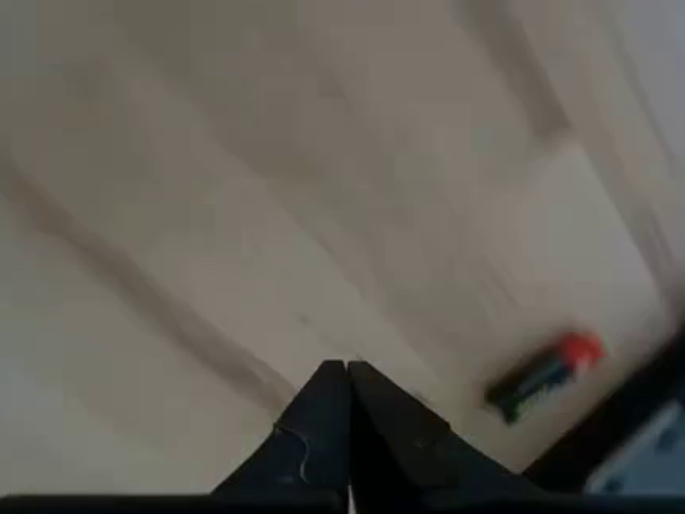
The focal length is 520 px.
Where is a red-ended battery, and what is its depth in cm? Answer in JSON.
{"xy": [556, 366], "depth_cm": 21.5}
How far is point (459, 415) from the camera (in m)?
0.21
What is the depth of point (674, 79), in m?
0.18
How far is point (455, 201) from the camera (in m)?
0.18
